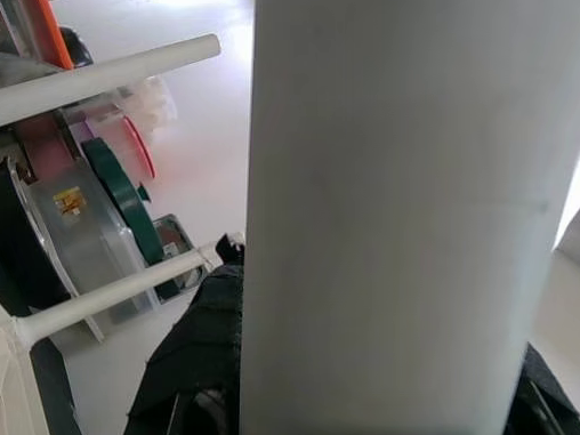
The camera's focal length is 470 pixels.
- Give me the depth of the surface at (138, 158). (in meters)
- About 1.065 m.
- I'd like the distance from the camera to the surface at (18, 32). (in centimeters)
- It's 82.8 cm away.
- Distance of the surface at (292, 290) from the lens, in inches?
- About 2.4 in.
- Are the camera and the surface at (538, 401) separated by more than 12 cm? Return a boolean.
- False
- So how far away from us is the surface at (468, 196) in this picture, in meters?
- 0.053 m.
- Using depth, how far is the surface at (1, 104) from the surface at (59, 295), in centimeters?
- 44.9 cm or so.
